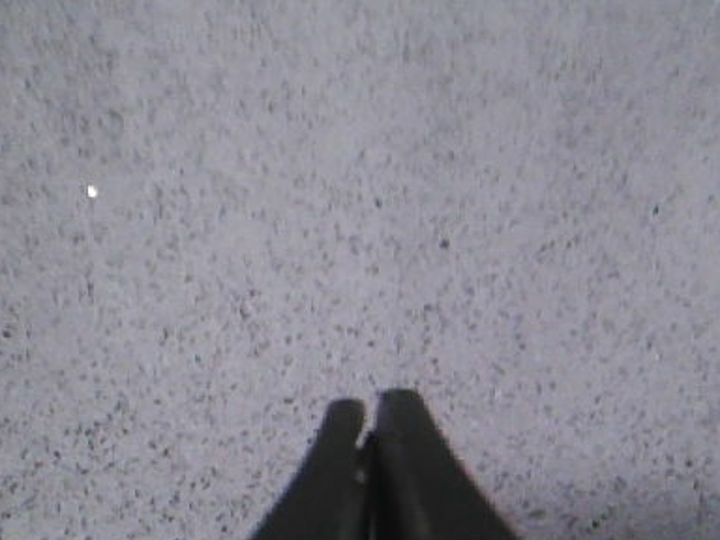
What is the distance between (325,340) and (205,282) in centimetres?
4.3

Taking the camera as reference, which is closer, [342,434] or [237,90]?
[342,434]

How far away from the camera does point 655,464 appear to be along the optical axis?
269 millimetres

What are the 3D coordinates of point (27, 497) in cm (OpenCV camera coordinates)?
(-9.1, 6.2, 26.0)

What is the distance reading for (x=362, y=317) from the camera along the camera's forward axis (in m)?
0.289

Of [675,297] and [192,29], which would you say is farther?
[192,29]

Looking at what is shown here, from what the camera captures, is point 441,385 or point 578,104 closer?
point 441,385

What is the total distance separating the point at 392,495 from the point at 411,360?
19.0cm

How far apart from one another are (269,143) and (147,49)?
6.4 cm

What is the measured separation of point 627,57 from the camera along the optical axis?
34.8cm

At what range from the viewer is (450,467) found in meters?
0.095

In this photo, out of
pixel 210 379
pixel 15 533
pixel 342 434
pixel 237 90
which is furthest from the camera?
pixel 237 90

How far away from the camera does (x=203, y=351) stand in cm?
28.3

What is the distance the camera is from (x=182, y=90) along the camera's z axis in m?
0.333

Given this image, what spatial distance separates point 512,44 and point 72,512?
0.736ft

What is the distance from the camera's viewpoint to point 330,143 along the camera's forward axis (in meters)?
0.323

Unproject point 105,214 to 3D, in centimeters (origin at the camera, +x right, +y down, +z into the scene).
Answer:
(-8.4, -1.8, 30.6)

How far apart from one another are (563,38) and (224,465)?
20.5 centimetres

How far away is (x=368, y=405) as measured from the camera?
0.274 m

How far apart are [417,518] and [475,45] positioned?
0.287m

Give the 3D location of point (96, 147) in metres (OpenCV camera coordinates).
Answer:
(-0.091, -0.043, 0.319)

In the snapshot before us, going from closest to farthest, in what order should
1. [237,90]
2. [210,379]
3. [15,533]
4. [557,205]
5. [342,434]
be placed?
[342,434]
[15,533]
[210,379]
[557,205]
[237,90]

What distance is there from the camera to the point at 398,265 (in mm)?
299
